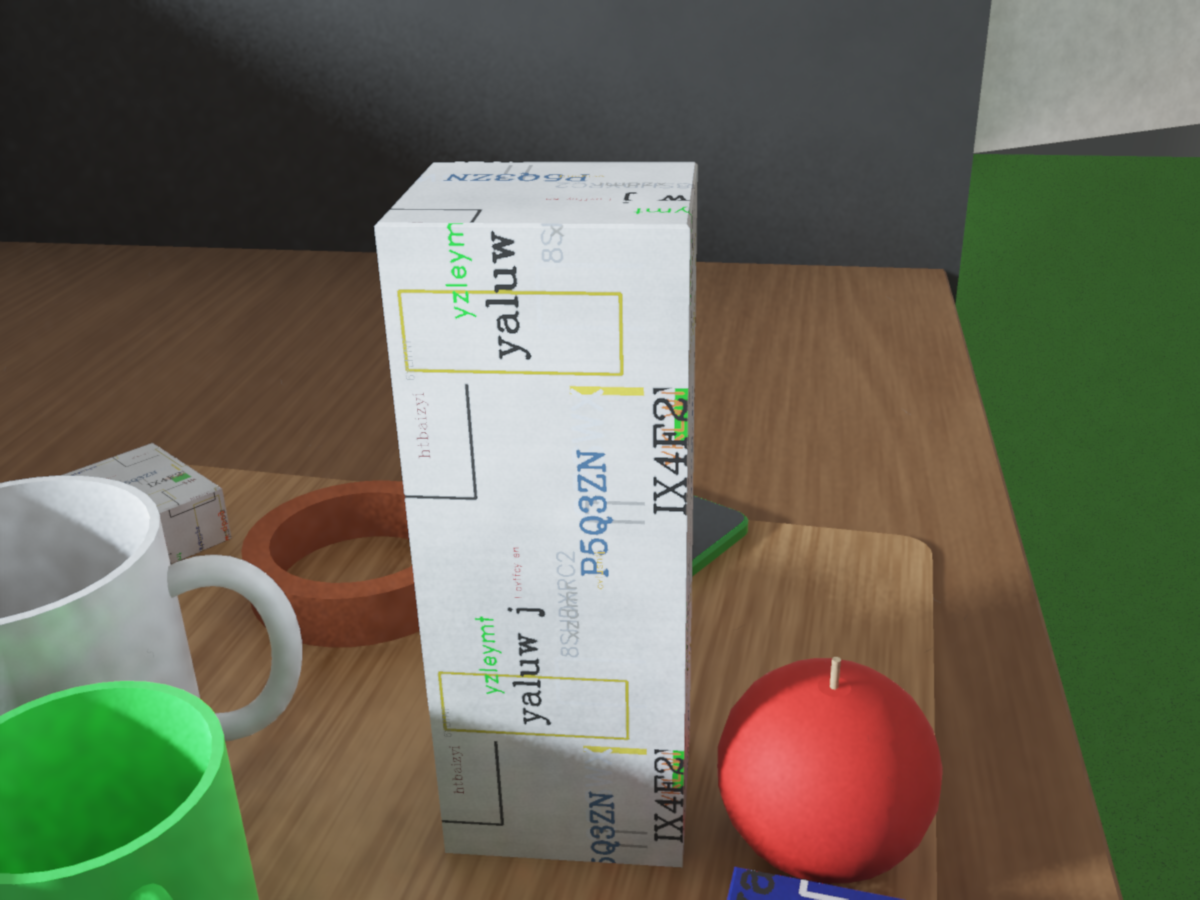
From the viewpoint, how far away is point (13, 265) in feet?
3.160

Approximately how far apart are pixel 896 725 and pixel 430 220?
198mm

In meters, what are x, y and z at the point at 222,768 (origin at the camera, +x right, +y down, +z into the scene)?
(-0.097, 0.082, 0.307)

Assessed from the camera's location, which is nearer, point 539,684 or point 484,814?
point 539,684

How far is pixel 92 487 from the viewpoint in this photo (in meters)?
0.400

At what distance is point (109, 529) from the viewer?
0.407 m

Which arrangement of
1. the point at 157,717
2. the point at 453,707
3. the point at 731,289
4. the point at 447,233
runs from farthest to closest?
the point at 731,289 > the point at 453,707 > the point at 157,717 > the point at 447,233

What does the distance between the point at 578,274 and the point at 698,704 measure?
0.216 meters

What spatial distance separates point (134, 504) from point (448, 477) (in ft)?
0.434

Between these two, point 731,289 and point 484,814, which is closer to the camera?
point 484,814

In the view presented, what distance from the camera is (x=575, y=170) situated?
0.334 meters

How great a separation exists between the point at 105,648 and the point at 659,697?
16.3 cm

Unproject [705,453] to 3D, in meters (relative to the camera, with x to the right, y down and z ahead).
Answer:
(0.057, 0.002, 0.642)

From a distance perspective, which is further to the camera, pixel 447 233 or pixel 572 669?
pixel 572 669

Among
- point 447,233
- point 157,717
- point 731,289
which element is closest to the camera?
point 447,233

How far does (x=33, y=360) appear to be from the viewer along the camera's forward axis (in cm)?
78.2

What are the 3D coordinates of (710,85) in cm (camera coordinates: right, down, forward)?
(8.0, -26.5, 86.8)

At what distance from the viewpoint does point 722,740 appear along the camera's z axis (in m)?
0.373

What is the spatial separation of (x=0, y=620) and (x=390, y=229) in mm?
156

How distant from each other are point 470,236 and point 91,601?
0.513ft

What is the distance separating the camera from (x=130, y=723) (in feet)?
1.112

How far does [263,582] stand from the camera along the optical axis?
38.5 cm

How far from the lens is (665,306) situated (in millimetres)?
295
